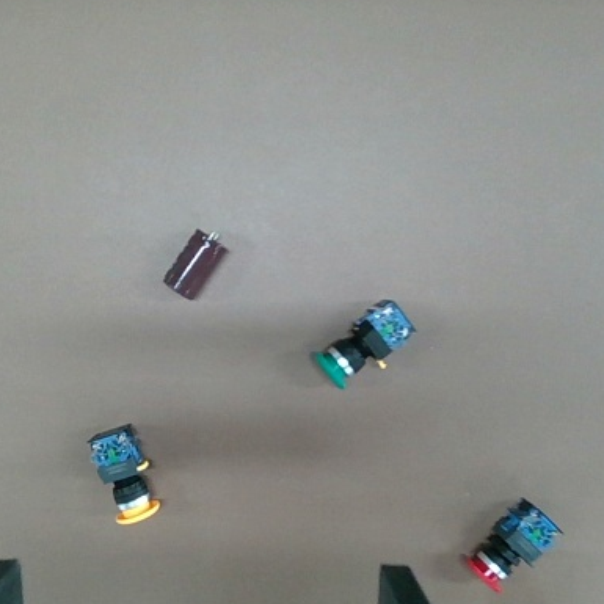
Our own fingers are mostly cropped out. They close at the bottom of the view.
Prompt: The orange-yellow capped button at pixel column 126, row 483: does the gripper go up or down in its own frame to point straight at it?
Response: down

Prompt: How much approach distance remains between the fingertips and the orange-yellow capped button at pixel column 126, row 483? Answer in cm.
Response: 34.2 cm

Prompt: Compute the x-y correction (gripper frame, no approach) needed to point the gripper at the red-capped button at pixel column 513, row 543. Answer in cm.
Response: right: 24.3 cm, then down: 14.1 cm

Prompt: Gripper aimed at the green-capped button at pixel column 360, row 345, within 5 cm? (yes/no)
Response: no

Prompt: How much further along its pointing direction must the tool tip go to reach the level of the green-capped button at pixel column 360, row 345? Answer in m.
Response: 0.336 m

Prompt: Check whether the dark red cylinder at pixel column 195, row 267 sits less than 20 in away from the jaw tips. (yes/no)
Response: yes

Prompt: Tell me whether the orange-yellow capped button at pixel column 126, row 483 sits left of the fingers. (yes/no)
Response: yes

